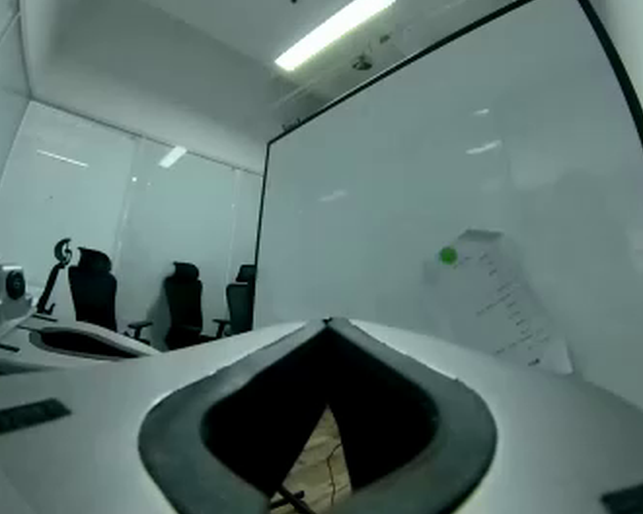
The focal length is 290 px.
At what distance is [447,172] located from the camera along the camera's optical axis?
22.86 inches

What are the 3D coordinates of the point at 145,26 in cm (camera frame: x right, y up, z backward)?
(-208.5, 248.6, -236.7)

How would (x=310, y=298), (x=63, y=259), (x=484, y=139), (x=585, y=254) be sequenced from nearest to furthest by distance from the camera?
(x=585, y=254) < (x=484, y=139) < (x=310, y=298) < (x=63, y=259)

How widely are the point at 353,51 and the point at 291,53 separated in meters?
1.21

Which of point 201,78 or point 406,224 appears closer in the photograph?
point 406,224

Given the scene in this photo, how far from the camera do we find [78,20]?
75.08 inches

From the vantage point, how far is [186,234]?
2.98m

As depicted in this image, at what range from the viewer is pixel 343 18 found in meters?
1.62

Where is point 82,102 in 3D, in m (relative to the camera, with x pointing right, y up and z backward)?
(-2.393, 1.363, -2.152)

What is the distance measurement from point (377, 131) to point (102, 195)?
9.201 feet

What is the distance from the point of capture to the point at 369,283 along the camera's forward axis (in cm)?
73.7

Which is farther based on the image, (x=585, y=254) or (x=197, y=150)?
(x=197, y=150)

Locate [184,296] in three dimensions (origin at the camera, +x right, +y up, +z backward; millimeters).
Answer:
(-1281, -414, -2707)

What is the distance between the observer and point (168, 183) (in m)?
2.83

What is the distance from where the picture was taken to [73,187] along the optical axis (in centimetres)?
222.3

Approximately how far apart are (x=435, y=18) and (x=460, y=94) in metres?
2.62

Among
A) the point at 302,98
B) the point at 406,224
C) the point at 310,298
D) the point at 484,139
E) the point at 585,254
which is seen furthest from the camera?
the point at 302,98

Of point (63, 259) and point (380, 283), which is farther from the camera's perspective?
point (63, 259)

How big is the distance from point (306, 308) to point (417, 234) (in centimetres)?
43.8

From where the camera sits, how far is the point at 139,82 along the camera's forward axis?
2.48 meters

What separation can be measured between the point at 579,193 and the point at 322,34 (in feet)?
7.07

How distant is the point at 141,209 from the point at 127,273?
25.18 inches

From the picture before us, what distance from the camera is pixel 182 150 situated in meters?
2.90
